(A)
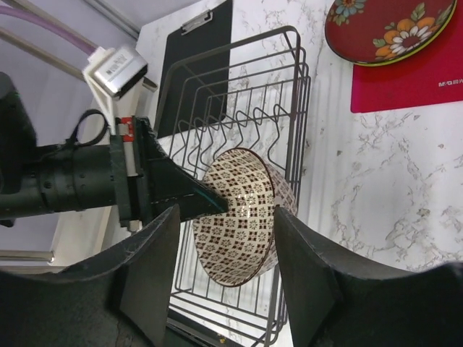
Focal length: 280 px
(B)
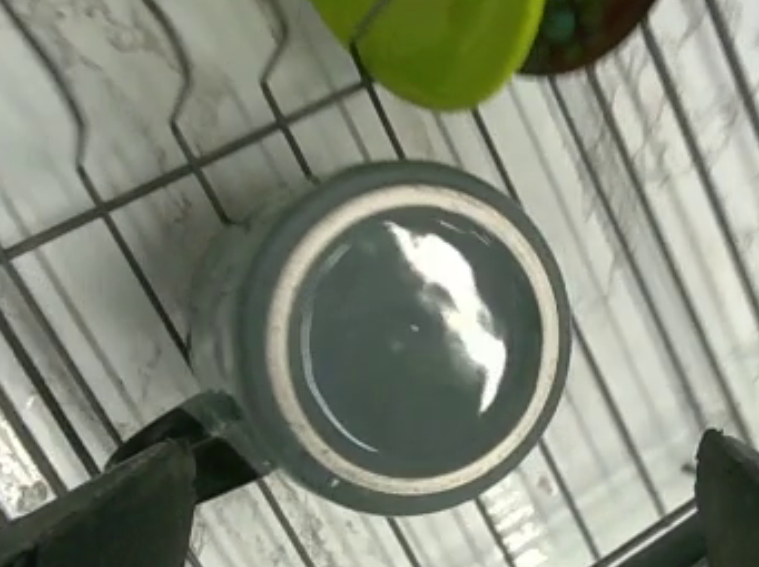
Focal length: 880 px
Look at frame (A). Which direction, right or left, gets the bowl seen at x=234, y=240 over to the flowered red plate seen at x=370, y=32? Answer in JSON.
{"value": "right"}
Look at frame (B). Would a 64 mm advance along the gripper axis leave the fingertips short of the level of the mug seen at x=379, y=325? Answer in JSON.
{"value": false}
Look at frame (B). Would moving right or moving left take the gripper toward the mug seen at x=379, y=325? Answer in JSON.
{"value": "left"}
